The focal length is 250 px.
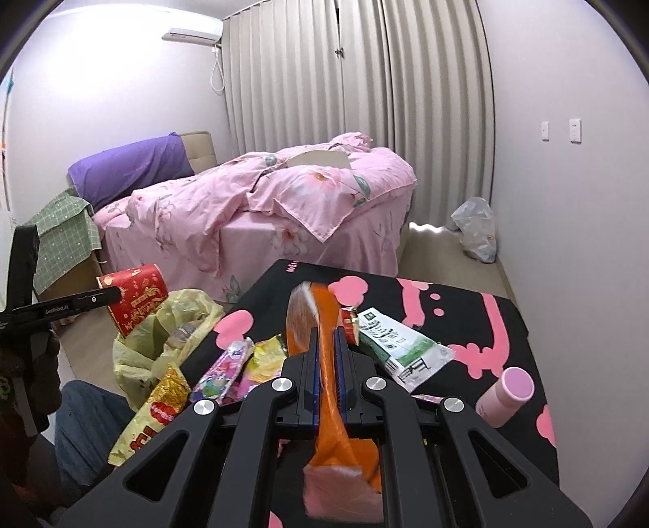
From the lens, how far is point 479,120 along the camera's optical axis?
1.496 m

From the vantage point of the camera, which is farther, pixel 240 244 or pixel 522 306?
pixel 522 306

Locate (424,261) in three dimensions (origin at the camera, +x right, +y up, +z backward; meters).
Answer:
(0.673, 0.078, -1.615)

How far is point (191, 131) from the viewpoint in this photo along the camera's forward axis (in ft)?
6.532

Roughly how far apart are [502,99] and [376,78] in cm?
107.6

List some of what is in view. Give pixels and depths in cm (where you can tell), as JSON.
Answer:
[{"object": "desk", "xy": [467, 309], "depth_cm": 40.6}, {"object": "orange snack packet", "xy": [321, 325]}, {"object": "bed", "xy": [252, 215], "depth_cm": 65.2}, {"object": "pink cylinder", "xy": [507, 394], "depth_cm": 19.1}, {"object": "green-and-white carton", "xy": [402, 345], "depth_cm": 27.7}]

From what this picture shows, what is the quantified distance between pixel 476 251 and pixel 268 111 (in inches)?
91.88

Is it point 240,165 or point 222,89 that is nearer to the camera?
point 240,165

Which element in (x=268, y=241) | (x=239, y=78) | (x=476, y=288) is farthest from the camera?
(x=239, y=78)

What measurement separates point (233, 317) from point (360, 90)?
2214 millimetres

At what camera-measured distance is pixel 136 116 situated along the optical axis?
1.420 meters

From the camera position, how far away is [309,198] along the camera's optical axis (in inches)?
20.02

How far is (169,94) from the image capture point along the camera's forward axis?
1634mm

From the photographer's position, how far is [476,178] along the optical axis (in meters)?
1.759

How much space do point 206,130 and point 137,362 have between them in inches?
106.40

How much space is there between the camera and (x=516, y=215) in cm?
117.1

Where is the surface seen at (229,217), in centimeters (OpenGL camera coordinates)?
(-26.9, 15.5, -66.2)

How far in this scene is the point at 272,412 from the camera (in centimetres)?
6.8
